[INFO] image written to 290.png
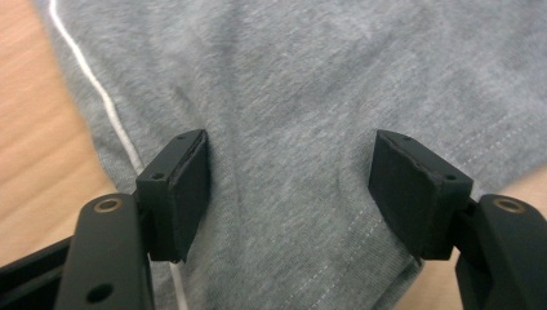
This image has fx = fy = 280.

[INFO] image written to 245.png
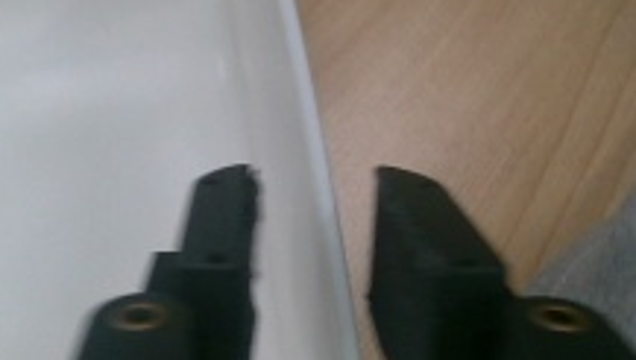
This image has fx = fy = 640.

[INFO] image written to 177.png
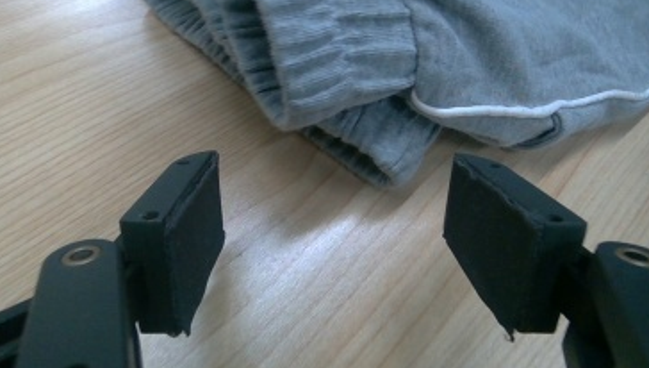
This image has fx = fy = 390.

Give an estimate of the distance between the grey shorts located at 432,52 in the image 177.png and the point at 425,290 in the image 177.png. The point at 425,290 in the image 177.png lies at a distance from the grey shorts located at 432,52 in the image 177.png of about 7.3 cm.
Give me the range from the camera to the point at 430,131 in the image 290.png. Relative to the camera, the point at 430,131 in the image 290.png sits at a depth of 10.2 cm.
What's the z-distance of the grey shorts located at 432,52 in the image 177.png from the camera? Measured from the camera, the grey shorts located at 432,52 in the image 177.png is 11.4 cm away.
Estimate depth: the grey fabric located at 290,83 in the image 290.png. The camera is separated from the grey fabric located at 290,83 in the image 290.png by 10.9 cm.
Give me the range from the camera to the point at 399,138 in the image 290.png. The camera's distance to the point at 399,138 in the image 290.png comes out to 9.0 cm.
